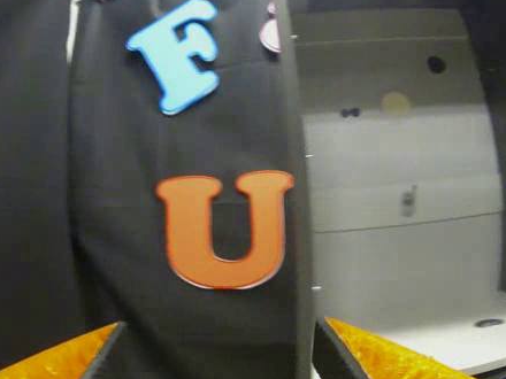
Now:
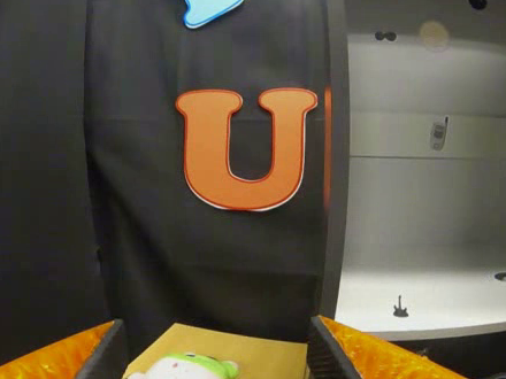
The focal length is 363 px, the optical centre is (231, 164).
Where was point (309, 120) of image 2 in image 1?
[286, 200]
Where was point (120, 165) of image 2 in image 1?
[104, 247]
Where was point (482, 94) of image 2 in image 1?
[448, 156]
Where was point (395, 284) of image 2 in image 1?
hidden
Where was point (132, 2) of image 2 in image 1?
[111, 87]
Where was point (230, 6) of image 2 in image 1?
[204, 91]
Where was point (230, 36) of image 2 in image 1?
[205, 121]
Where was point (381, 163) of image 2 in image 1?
[355, 236]
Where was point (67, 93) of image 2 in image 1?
[51, 176]
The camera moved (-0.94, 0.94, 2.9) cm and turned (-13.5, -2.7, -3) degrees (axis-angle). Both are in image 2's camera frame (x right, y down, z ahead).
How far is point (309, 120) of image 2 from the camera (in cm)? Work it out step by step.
In image 1: (286, 200)
Lens distortion: too large to triangulate
Depth: about 70.0 cm
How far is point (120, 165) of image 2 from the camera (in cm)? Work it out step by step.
In image 1: (104, 247)
Lens distortion: too large to triangulate
Depth: about 82.4 cm
